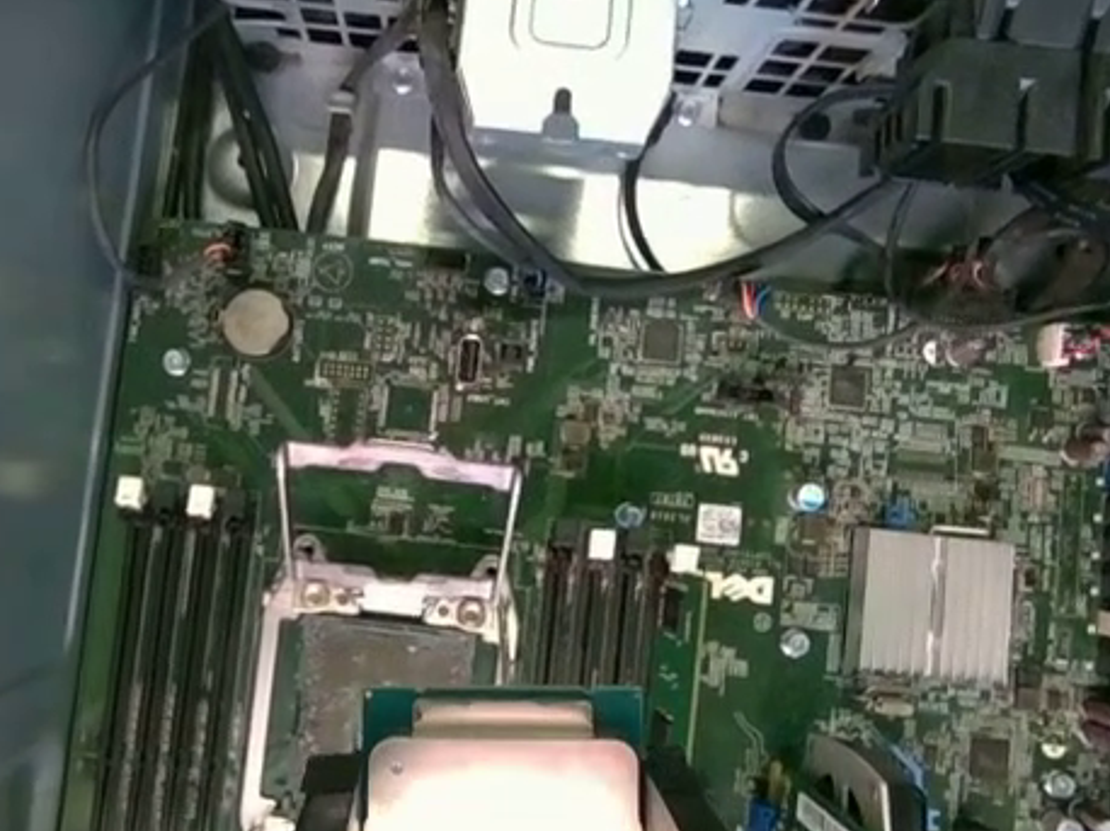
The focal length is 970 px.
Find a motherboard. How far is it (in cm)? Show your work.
Location: (917, 512)
Endpoints: (96, 557), (1101, 601)
Size in pixels = sqrt((1101 - 96)^2 + (601 - 557)^2) = 1006 px
Physical size: about 30.2 cm
Distance = focal length * physical size / size in pixels = 970 * 30.2 / 1006 = 29.1 cm
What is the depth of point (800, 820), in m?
0.253
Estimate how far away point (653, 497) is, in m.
0.290
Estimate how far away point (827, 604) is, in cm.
28.7
